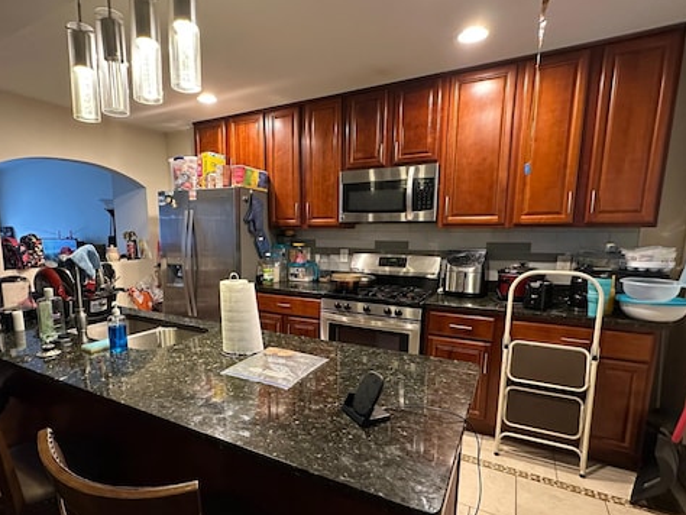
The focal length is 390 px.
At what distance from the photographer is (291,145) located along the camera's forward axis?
3403mm

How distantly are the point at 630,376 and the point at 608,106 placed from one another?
5.09 feet

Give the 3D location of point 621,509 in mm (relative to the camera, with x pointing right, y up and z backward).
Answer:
(1393, -1287, -2008)

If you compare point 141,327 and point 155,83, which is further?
point 141,327

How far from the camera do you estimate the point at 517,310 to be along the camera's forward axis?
2455 mm

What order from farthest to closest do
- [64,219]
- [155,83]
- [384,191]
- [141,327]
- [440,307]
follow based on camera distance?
1. [64,219]
2. [384,191]
3. [440,307]
4. [141,327]
5. [155,83]

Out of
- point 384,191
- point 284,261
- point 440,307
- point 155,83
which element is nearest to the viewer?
point 155,83

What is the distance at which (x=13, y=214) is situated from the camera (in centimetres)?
561

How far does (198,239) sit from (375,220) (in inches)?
60.3

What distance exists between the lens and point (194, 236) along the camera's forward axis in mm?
3312

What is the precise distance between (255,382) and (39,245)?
124 inches

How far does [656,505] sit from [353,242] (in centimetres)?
254

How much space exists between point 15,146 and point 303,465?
3.58 metres

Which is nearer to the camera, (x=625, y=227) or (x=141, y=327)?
(x=141, y=327)

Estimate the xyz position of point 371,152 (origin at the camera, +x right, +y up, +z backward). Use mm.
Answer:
(194, 794, -3119)

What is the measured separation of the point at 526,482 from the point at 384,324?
121cm

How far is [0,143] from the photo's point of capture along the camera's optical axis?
2.82 m

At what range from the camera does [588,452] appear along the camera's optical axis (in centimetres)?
233

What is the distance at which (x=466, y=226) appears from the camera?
292 centimetres

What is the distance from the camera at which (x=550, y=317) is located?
2.38 metres

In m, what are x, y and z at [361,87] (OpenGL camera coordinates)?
(0.11, 1.28, -3.11)

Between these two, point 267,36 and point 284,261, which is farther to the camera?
point 284,261

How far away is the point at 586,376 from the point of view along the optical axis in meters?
2.27
